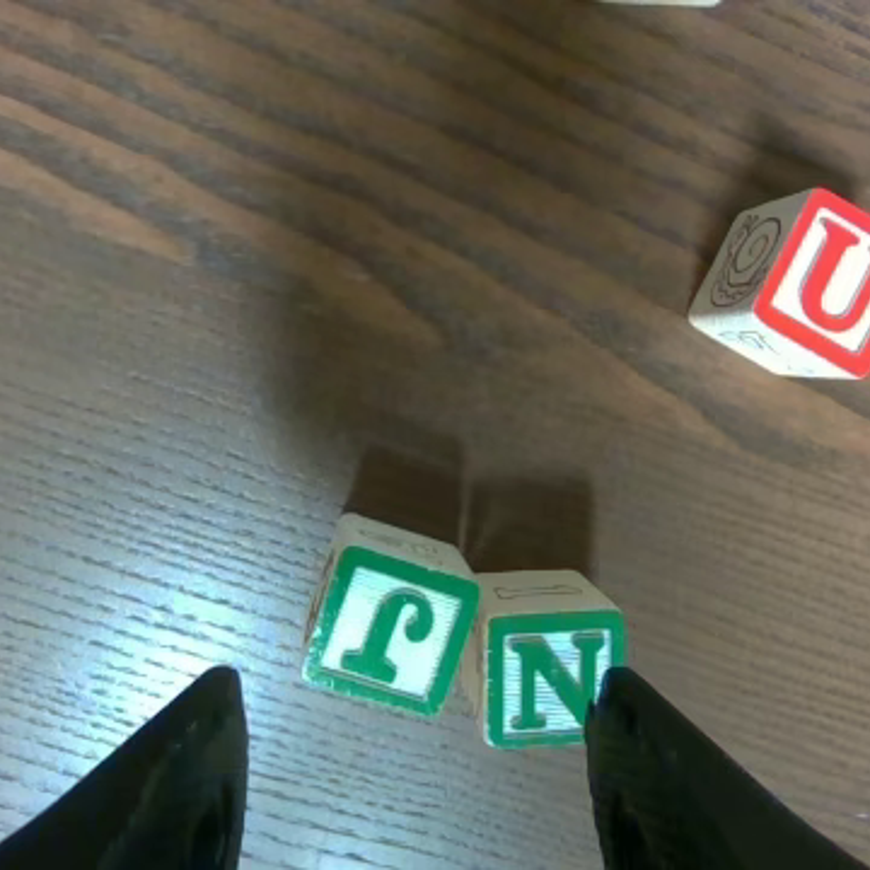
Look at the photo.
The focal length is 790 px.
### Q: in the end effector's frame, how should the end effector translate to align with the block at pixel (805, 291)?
0.082 meters to the right and 0.028 meters up.

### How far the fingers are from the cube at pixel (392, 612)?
Roughly 0.062 meters.

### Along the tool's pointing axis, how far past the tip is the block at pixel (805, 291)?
0.087 meters from the fingertips.

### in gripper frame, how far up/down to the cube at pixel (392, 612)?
Shift 0.029 meters down.

